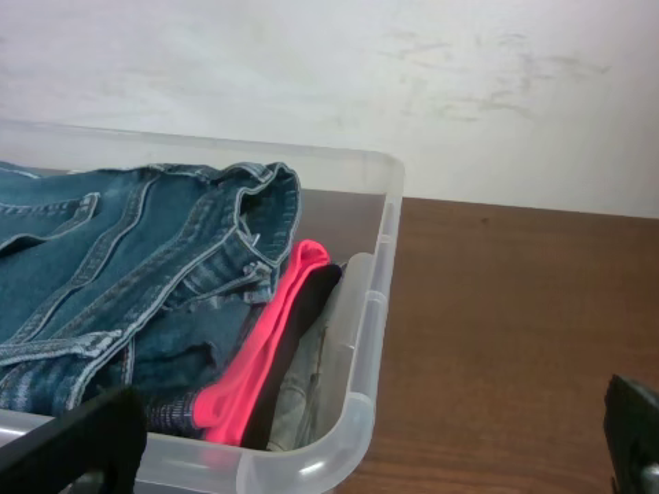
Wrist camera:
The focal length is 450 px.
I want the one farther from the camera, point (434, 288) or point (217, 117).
point (217, 117)
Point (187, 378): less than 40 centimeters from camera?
yes
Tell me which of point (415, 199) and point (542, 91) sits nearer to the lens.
point (542, 91)
